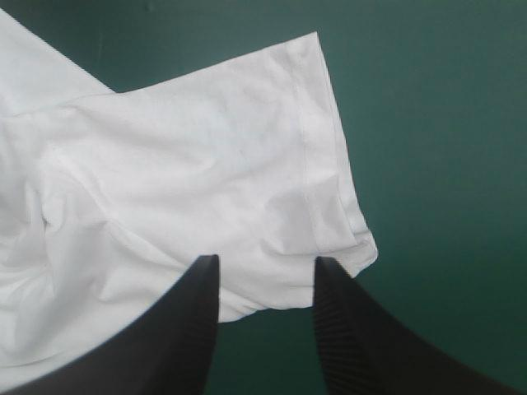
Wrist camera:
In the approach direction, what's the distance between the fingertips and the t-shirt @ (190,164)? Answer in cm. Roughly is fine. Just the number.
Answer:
15
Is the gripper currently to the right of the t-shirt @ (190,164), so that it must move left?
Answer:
Yes.
